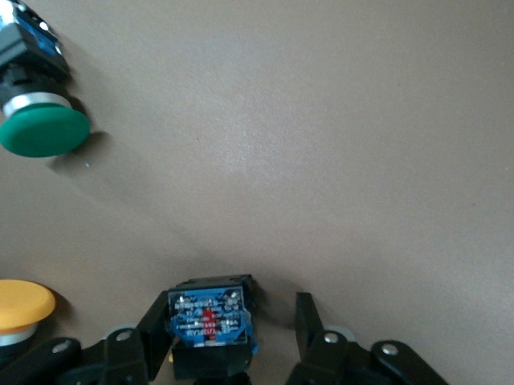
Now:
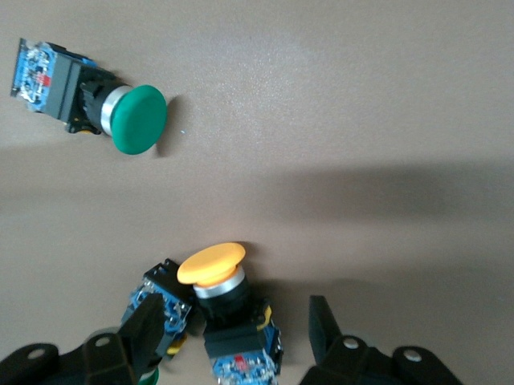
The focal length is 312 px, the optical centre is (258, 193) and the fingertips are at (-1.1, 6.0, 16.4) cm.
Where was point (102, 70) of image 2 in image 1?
[55, 63]
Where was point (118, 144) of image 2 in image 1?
[1, 139]
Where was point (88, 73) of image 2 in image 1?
[32, 58]
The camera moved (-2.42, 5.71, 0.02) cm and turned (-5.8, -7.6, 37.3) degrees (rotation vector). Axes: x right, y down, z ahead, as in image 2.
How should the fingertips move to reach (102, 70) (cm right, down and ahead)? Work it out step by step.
Same point in image 1: (55, 63)
Lens distortion: small
Corrected for the turn = (55, 63) rotated by (5.8, 7.6, -37.3) degrees = (60, 171)
Shift in y = 171 - 70 = 101 px
Pixels from centre = 171 - 193 = -22 px
Depth = (focal length * move down - pixels from centre * move ahead) / shift = (312 * 5.71 - (-22) * 0.02) / 101 = (1781.52 - (-0.44)) / 101 = 1781.96 / 101 = 17.6 cm
Right of the camera ≈ -8.9 cm
Down from the camera ≈ -7.1 cm
From the fingertips = (right, down, depth) - fingertips = (-8.9, -7.1, 17.6) - (-1.1, 6.0, 16.4) = (-7.8, -13.1, 1.2) cm
Between the fingers? no
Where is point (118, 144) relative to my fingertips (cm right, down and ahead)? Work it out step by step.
Same point in image 1: (1, 139)
Lens distortion: small
Corrected for the turn = (1, 139) rotated by (5.8, 7.6, -37.3) degrees = (71, 255)
Shift in y = 255 - 144 = 111 px
Pixels from centre = 255 - 193 = 62 px
Depth = (focal length * move down - pixels from centre * move ahead) / shift = (312 * 5.71 - 62 * 0.02) / 111 = (1781.52 - 1.24) / 111 = 1780.28 / 111 = 16.0 cm
Right of the camera = (x - centre x) * depth / focal length = (118 - 258) * 16.0 / 312 = -7.2 cm
Down from the camera = (y - centre y) * depth / focal length = (144 - 193) * 16.0 / 312 = -2.5 cm
From the fingertips = (right, down, depth) - fingertips = (-7.2, -2.5, 16.0) - (-1.1, 6.0, 16.4) = (-6.1, -8.5, -0.4) cm
Between the fingers? no
